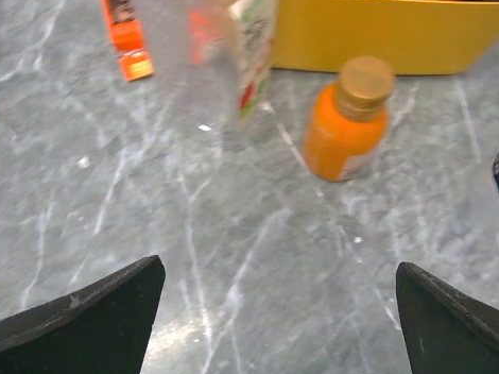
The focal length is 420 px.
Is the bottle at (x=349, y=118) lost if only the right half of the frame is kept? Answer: no
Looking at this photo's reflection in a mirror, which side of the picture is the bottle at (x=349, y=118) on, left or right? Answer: left
